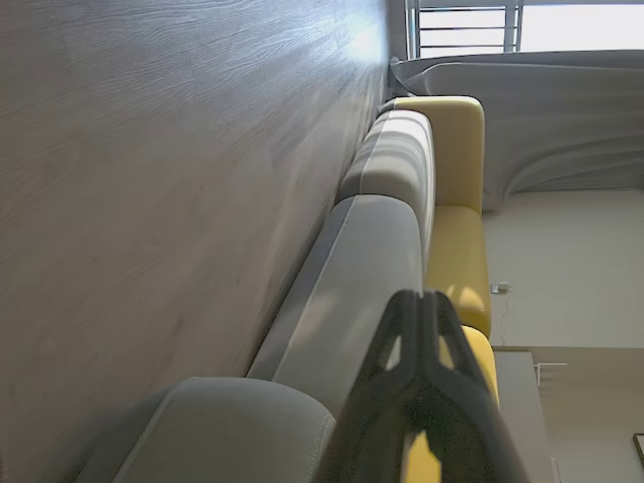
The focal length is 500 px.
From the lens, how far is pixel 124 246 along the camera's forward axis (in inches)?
31.89

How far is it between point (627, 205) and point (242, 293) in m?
3.668

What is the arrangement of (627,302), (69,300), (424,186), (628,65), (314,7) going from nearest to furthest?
(69,300)
(314,7)
(424,186)
(627,302)
(628,65)

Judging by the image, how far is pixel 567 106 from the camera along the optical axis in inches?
141.20

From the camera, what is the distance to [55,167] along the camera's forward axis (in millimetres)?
684

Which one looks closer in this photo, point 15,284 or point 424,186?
point 15,284

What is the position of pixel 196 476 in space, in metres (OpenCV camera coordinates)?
(-0.136, 0.261, 0.586)

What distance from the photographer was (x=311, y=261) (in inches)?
58.66

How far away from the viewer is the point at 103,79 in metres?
0.769

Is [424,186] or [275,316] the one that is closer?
[275,316]

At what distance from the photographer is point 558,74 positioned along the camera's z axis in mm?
3498

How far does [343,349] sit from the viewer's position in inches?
43.87

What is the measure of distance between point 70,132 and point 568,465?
7.405ft

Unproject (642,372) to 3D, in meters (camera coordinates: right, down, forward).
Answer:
(1.652, 0.690, 2.302)

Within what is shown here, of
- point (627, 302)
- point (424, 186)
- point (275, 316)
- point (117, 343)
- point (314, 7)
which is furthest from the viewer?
point (627, 302)

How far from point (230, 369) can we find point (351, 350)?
10.41 inches

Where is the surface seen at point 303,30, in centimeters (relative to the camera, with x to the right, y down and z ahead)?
(-5.8, -68.2, 165.7)

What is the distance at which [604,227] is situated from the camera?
336.5 centimetres

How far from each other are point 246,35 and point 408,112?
5.810ft

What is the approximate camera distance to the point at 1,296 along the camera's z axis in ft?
2.002

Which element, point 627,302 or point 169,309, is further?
point 627,302

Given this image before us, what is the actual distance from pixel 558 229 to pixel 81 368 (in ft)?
10.981

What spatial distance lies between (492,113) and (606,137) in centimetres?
99.8
